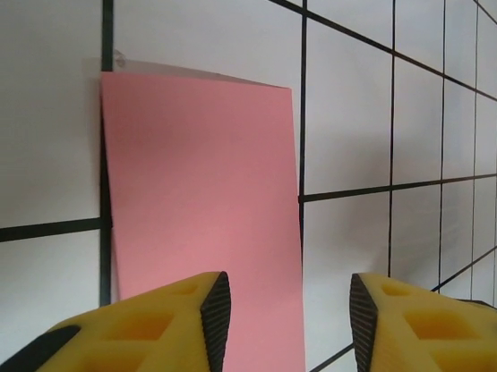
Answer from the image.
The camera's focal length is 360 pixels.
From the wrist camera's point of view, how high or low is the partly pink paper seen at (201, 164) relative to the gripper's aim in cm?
Up: 0.6 centimetres.
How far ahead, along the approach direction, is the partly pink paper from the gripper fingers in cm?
6.0 centimetres.
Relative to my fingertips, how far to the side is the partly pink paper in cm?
Left: 3.6 centimetres.
